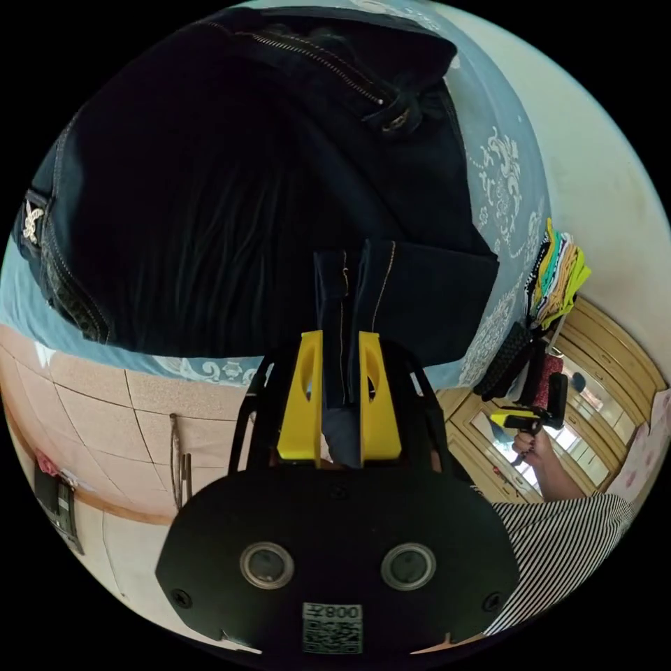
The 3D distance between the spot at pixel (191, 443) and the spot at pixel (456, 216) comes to 2.11 meters.
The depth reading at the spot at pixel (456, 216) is 0.27 meters.
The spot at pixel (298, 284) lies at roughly 0.23 meters from the camera.
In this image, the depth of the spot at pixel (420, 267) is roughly 0.29 meters.
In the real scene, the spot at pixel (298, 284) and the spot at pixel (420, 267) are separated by 0.19 meters, point to point.
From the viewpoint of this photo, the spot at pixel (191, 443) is 1.27 meters away.
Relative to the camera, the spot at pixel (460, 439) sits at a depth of 1.49 meters.
